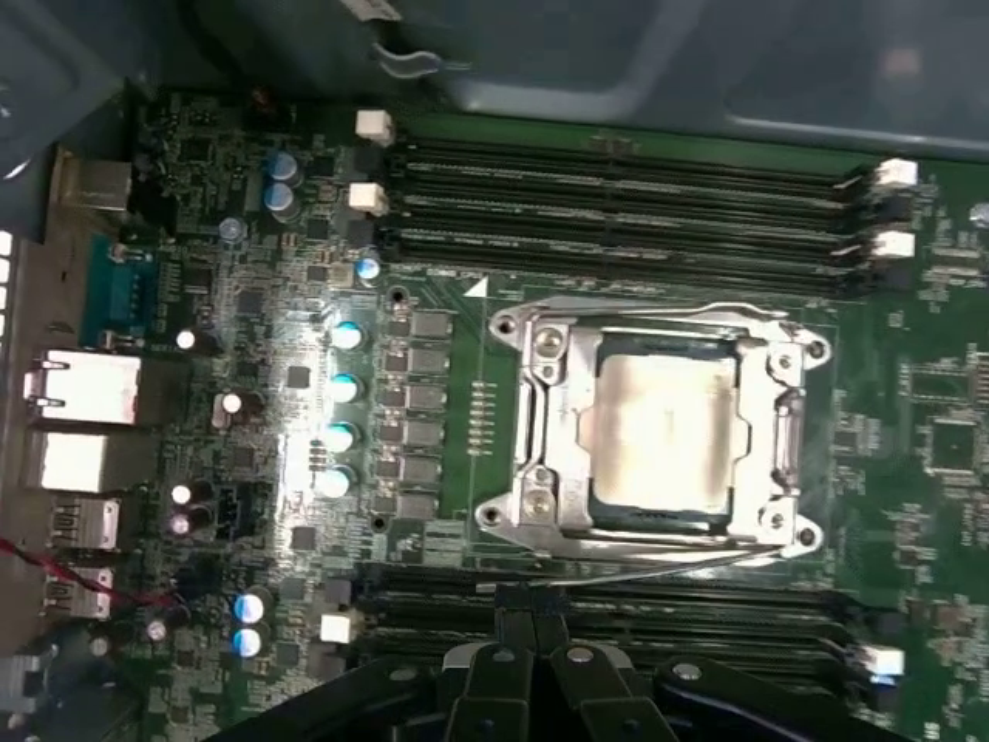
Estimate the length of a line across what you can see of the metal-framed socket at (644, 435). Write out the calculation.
Real size ≈ 8.4 cm
Edge pixels: (516, 429), (800, 444)
Apparent size = √((800 − 516)² + (444 − 429)²) = 284 px
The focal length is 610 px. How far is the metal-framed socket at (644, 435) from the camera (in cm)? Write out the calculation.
Distance = focal length × real size / apparent size = 610 × 8.4 / 284 = 18.0 cm
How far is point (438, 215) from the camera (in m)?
0.18
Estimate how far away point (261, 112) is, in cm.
18.4
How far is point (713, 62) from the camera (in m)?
0.16
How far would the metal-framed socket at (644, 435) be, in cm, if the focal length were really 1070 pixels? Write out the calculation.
Distance = focal length × real size / apparent size = 1070 × 8.4 / 284 = 31.6 cm
